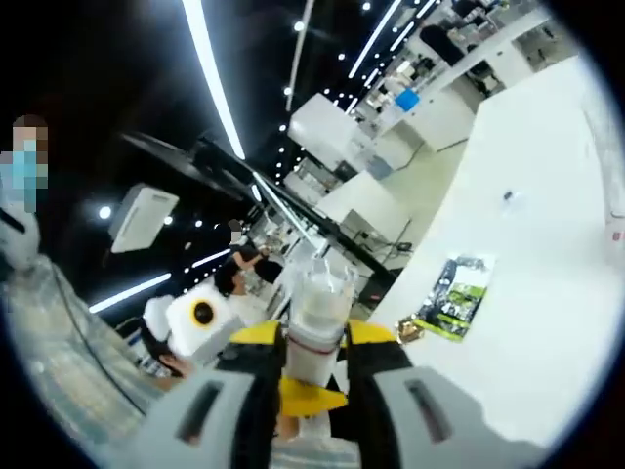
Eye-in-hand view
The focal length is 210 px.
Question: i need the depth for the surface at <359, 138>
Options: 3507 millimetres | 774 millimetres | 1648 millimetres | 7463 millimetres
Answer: 3507 millimetres

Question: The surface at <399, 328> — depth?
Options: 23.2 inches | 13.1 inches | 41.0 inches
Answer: 13.1 inches

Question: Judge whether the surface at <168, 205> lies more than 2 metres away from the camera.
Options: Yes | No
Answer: Yes

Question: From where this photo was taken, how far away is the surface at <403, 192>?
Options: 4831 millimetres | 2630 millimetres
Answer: 2630 millimetres

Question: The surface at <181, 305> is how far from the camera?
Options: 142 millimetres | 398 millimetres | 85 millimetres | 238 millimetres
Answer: 142 millimetres

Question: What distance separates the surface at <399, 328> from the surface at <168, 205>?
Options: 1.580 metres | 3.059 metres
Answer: 3.059 metres

